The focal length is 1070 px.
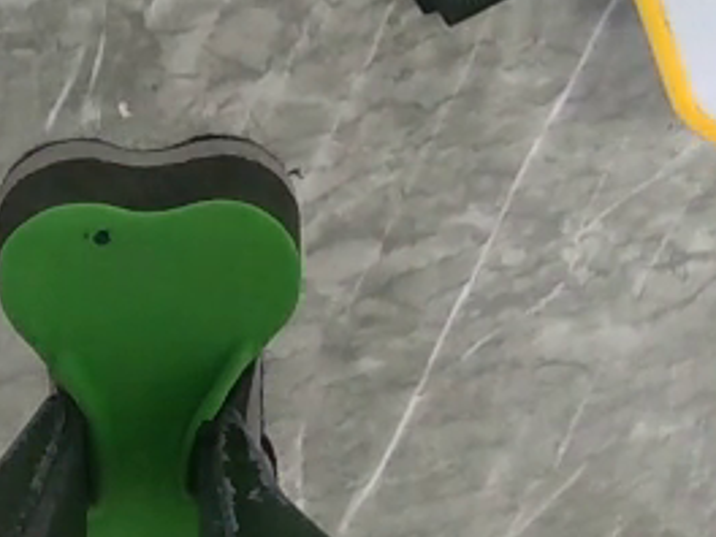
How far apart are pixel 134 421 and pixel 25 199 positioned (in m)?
0.033

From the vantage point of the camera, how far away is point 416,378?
378 millimetres

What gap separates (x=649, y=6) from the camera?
0.964 ft

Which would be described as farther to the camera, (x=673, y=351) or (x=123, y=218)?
(x=673, y=351)

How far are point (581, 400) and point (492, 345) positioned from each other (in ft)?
0.173

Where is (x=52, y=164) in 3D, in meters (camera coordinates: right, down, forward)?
(-0.037, -0.013, 0.126)

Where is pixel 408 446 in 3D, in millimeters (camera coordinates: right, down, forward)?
(17, 64, 386)

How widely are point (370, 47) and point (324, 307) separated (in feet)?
0.276

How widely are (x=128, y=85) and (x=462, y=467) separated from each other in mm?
193

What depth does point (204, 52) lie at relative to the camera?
0.999 feet

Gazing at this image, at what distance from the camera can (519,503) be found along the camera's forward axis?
0.421 m

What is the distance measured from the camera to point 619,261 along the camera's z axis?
0.408 metres

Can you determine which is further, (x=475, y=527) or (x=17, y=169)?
(x=475, y=527)

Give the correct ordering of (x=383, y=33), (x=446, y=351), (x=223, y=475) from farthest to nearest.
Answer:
(x=446, y=351) → (x=383, y=33) → (x=223, y=475)

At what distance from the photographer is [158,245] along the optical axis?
0.401 ft

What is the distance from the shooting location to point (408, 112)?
344 millimetres

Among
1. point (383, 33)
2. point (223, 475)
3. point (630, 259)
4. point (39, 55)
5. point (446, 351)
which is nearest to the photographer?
point (223, 475)

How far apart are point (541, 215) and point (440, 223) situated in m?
0.041

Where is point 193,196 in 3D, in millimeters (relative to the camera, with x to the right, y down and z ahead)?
(-19, -8, 122)

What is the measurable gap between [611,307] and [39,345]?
31.6 centimetres

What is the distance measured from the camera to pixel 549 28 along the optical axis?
36.1 centimetres

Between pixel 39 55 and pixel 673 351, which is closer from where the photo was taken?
pixel 39 55

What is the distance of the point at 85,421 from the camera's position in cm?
13.3
